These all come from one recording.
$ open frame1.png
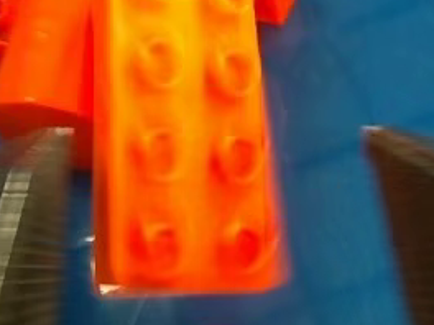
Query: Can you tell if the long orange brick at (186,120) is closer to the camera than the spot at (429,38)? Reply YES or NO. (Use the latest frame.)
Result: YES
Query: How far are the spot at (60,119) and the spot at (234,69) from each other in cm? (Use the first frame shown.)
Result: 3.5
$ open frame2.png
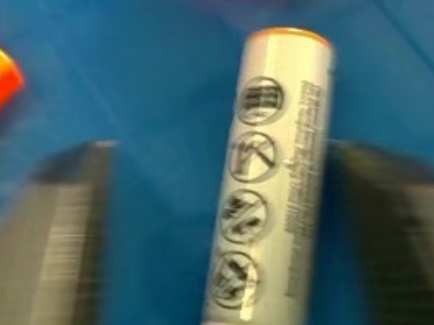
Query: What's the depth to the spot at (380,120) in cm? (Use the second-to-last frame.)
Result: 14.6
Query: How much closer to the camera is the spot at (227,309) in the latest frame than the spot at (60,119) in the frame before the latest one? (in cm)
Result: 3.0
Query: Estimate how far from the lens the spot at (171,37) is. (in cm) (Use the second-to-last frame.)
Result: 11.9
